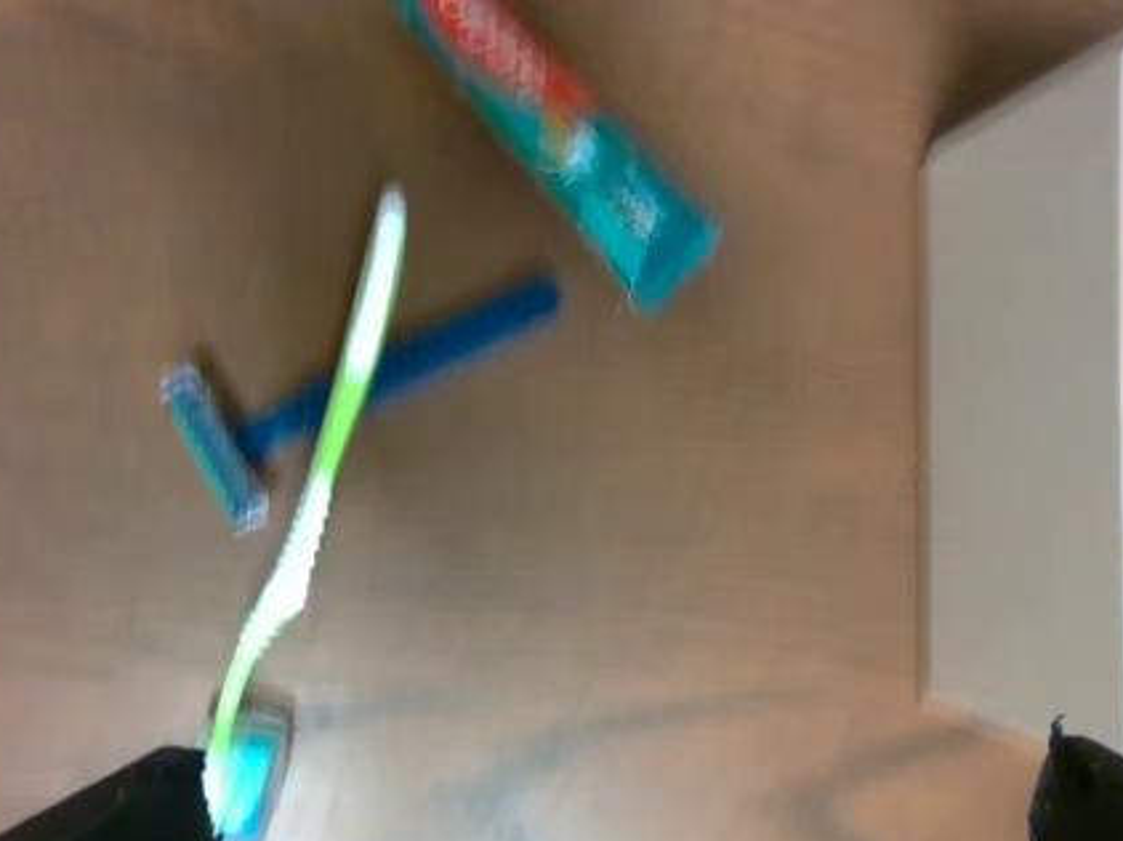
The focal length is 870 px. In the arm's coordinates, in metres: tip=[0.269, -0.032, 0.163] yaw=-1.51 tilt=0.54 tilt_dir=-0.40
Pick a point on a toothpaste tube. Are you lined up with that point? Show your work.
Toothpaste tube: at (647, 230)
Spot straight below the gripper: (454, 600)
Offset right in the picture ≈ 0.055 m
Offset up in the picture ≈ 0.115 m
Picture right, in the arm's axes = (cos(yaw), sin(yaw)) = (cos(-1.51), sin(-1.51)) = (0.061, -0.998)
Picture up, in the arm's axes = (-sin(yaw), cos(yaw)) = (0.998, 0.061)
Move = offset right * picture right + offset up * picture up = 0.055 * (0.061, -0.998) + 0.115 * (0.998, 0.061) = (0.118, -0.048) m
New position = tip + move = (0.269, -0.032) + (0.118, -0.048) = (0.387, -0.080) m
Distance to move = sqrt(0.118^2 + (-0.048)^2) = 0.127 m
Lined up (within 0.02 m)? 0.127 >= 0.02, so no
